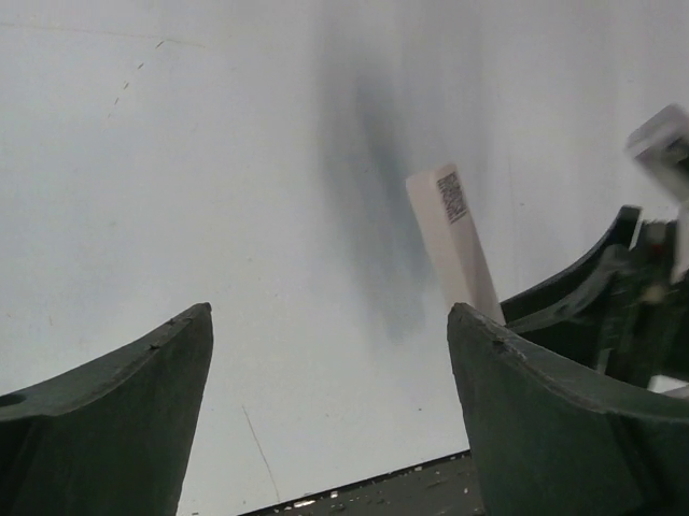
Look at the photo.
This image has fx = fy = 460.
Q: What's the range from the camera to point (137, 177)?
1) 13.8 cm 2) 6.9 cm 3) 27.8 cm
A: 3)
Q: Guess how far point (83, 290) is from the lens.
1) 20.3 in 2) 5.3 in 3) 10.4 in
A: 3)
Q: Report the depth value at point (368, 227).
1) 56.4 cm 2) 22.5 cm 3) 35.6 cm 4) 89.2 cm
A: 3)
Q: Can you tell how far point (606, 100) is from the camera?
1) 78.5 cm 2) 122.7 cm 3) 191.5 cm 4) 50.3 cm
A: 4)
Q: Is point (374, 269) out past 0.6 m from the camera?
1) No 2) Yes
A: 1)
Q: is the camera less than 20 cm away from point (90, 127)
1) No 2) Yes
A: 1)
